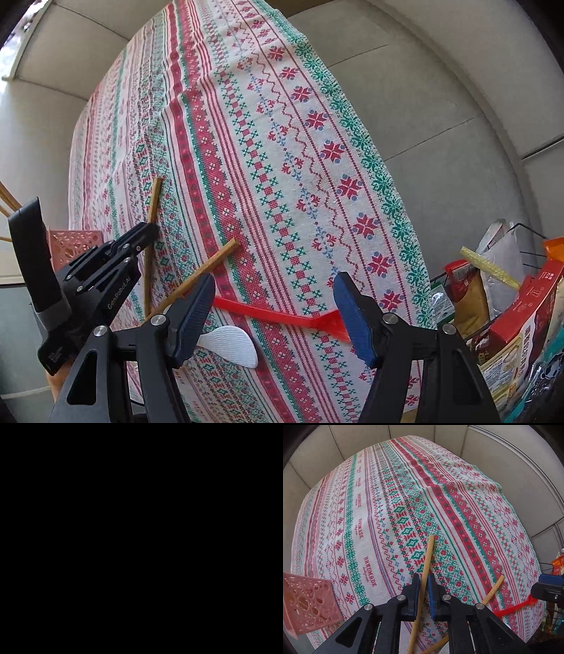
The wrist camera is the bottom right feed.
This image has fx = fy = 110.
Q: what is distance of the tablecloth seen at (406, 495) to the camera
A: About 15.4 cm.
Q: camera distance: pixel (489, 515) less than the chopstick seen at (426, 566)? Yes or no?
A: No.
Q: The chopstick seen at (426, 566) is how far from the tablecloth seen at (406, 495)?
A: About 11.1 cm.
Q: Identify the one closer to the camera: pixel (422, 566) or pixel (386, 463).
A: Pixel (422, 566).
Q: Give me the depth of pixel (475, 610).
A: About 6.1 cm.
